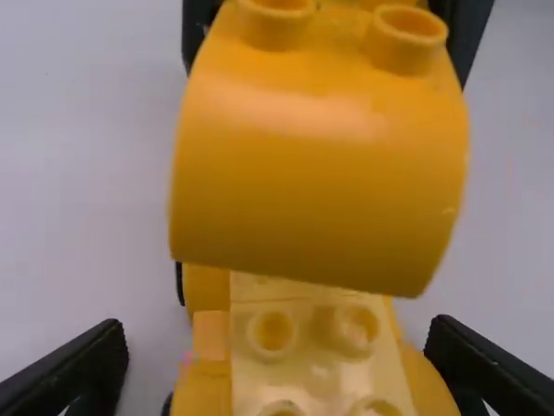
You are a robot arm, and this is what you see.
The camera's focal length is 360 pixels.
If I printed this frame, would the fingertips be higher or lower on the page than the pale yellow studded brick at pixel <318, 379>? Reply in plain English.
The fingertips are higher in the frame.
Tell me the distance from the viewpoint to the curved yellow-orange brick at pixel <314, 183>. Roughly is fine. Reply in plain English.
4 cm, roughly.
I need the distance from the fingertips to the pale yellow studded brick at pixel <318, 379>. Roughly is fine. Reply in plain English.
Estimated at 3 cm.
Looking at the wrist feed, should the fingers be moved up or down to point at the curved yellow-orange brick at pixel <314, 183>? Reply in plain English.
I'd say up.
